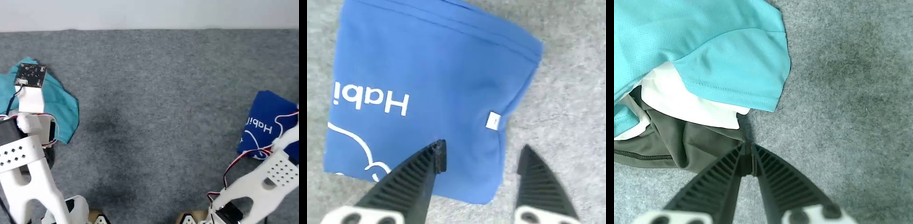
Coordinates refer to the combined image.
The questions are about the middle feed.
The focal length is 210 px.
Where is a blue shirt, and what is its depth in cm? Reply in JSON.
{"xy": [424, 84], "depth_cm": 17.0}
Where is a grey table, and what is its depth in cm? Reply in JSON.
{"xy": [568, 93], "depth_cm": 20.8}
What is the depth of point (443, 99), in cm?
17.4
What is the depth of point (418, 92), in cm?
17.2
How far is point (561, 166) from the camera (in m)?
0.231
